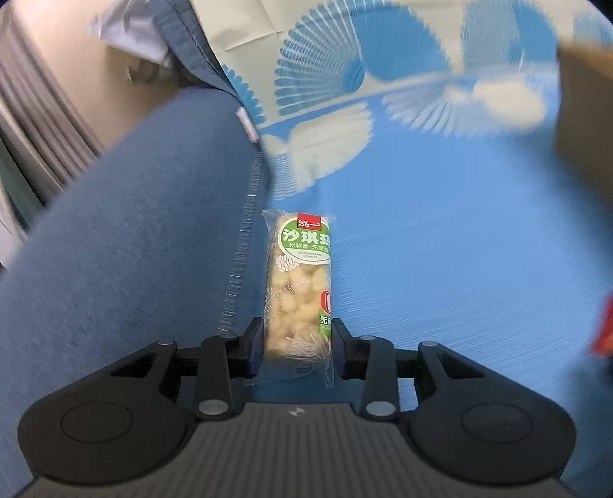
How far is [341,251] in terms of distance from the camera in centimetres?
25.0

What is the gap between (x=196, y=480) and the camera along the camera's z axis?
0.037 metres

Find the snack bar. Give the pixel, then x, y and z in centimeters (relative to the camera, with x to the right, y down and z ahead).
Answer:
[299, 283], at (0.0, 1.6, 15.7)

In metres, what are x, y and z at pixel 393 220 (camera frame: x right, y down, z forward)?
(0.084, -0.031, 0.248)

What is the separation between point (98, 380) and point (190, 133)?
0.818 feet

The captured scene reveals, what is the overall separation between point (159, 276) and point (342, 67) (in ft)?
1.260

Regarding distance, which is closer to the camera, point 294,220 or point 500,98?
point 294,220

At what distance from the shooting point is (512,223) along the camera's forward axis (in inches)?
7.50

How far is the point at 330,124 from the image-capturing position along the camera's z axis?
0.399 m

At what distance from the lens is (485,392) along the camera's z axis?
5.8 cm

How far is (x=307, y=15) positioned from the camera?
30.7 centimetres

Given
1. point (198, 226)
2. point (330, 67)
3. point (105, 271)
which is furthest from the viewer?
point (330, 67)

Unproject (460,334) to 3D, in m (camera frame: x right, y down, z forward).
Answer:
(0.104, 0.051, 0.159)

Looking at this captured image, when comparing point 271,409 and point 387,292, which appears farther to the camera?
point 387,292

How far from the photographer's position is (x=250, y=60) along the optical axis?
1.129 ft

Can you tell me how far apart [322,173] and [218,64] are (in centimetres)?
23.4

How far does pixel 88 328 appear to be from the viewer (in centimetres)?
10.1

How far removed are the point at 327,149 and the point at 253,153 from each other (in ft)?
0.336
